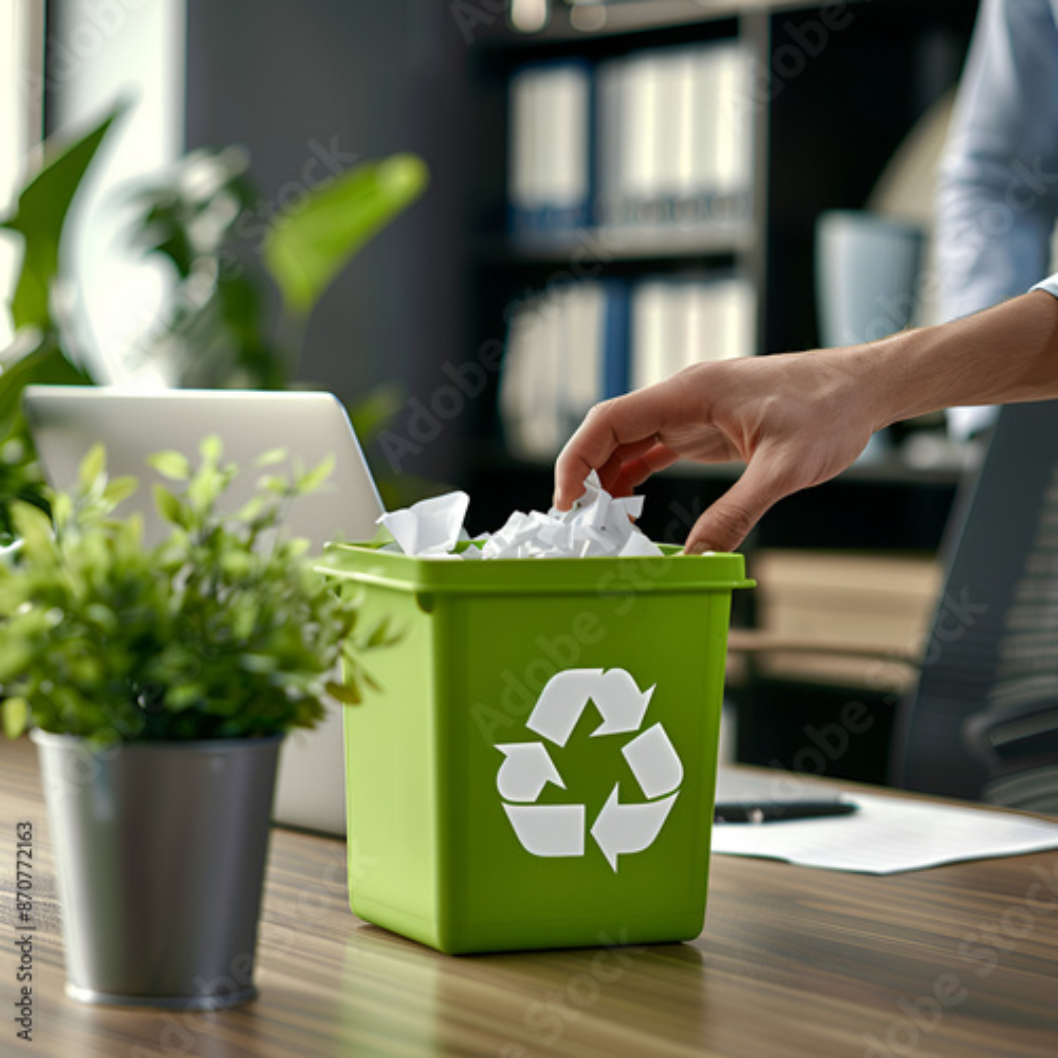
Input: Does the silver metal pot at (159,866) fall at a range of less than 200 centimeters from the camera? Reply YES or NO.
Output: YES.
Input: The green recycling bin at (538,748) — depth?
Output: Depth: 100.2 centimeters.
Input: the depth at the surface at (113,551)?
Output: Around 87.6 centimeters.
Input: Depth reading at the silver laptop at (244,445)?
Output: I'd estimate 119.8 centimeters.
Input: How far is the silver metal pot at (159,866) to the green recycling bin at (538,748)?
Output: Straight line: 18.4 centimeters.
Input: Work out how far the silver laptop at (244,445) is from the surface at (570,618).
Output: Somewhere around 26.9 centimeters.
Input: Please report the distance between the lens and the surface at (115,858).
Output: The depth is 89.5 centimeters.
